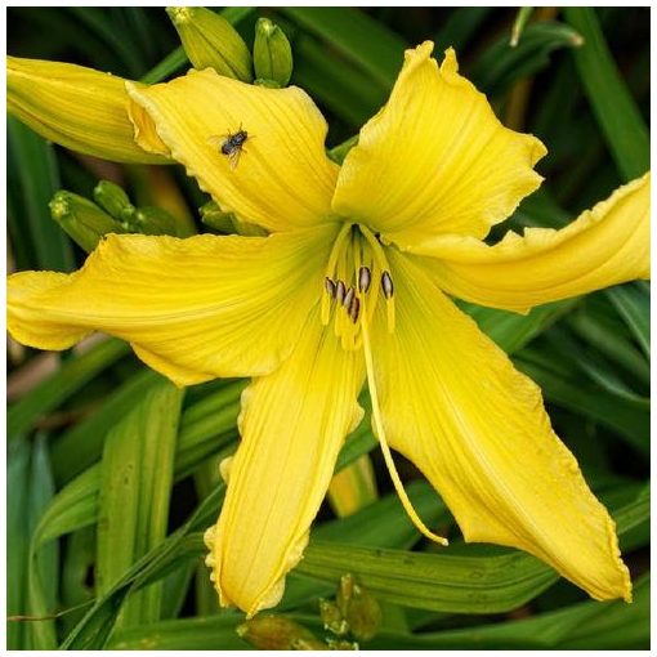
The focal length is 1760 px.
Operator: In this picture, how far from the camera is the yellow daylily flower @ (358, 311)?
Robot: 39.9 cm
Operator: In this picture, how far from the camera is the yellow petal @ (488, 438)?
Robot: 38.6 cm
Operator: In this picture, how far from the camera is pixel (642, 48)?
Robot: 55.3 cm
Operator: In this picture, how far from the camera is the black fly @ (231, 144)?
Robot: 35.6 cm
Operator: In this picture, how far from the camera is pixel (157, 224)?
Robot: 40.4 cm
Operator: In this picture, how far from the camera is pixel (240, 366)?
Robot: 39.1 cm
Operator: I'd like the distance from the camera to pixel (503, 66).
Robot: 47.7 cm
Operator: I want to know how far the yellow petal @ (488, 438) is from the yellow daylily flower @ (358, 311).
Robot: 4.2 cm
